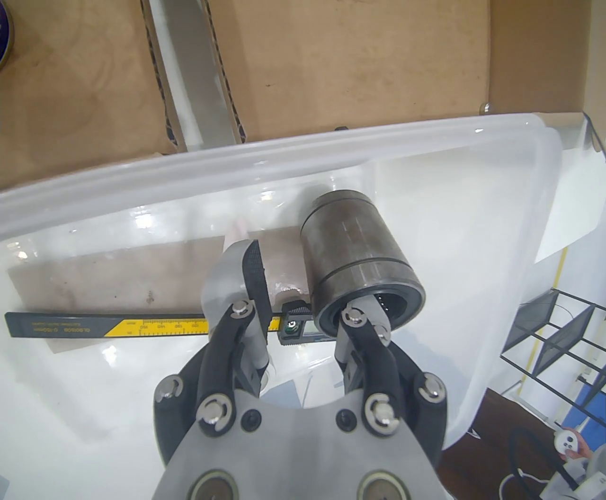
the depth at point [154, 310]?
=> 0.144 metres.
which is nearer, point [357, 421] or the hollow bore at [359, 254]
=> Point [357, 421].
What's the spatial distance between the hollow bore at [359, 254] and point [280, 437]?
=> 0.073 metres.
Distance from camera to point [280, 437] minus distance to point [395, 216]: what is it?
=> -0.128 metres.
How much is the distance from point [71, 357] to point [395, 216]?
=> 0.252 metres.
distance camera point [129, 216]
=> 0.122 metres.
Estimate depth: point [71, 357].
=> 0.138 metres.
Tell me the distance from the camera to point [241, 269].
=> 0.108 metres.
